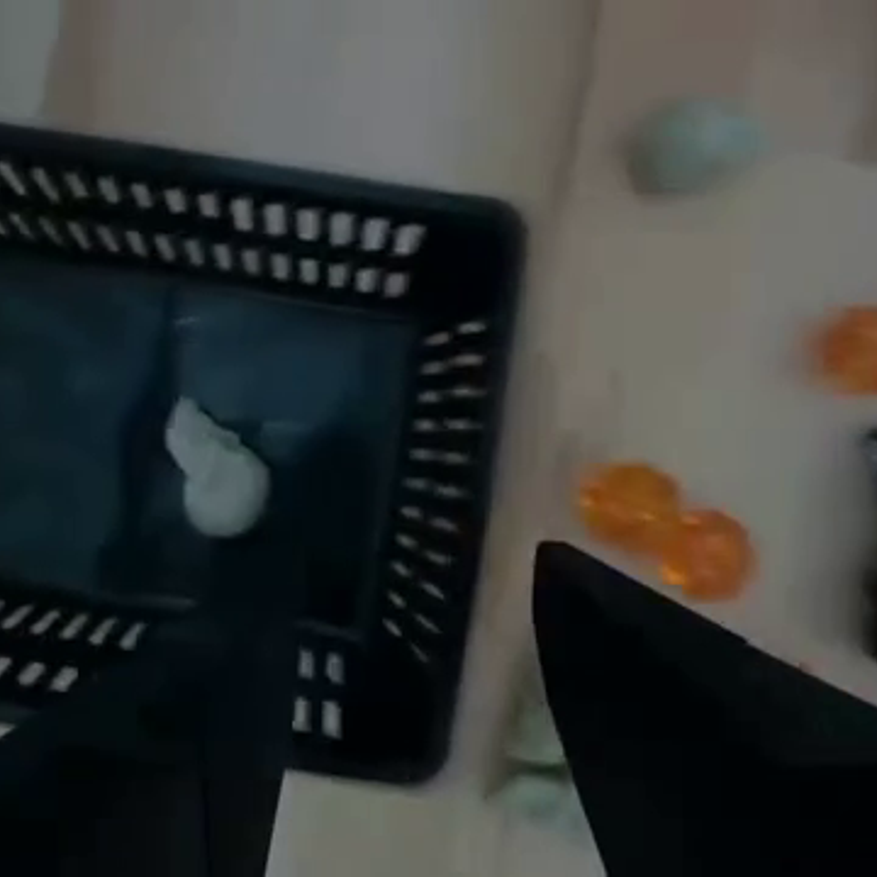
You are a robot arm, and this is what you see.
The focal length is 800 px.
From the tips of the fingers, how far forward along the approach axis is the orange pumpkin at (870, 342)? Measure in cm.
9.7 cm
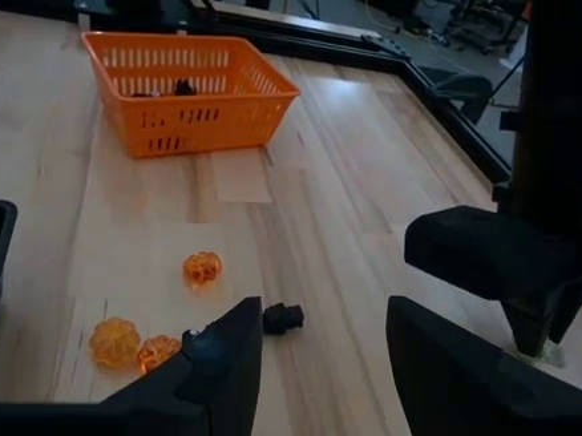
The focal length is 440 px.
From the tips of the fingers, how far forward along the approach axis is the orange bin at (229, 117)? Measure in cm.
26.3 cm
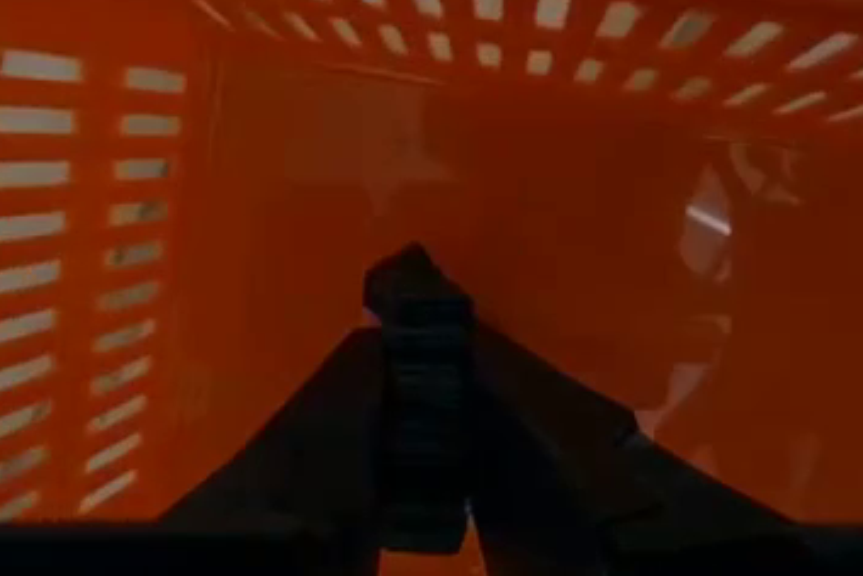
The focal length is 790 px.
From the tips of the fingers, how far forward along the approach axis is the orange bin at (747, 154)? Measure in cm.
2.2 cm
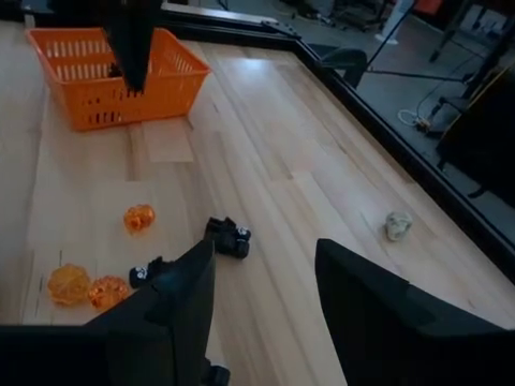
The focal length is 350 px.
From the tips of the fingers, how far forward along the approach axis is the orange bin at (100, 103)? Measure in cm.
23.1 cm
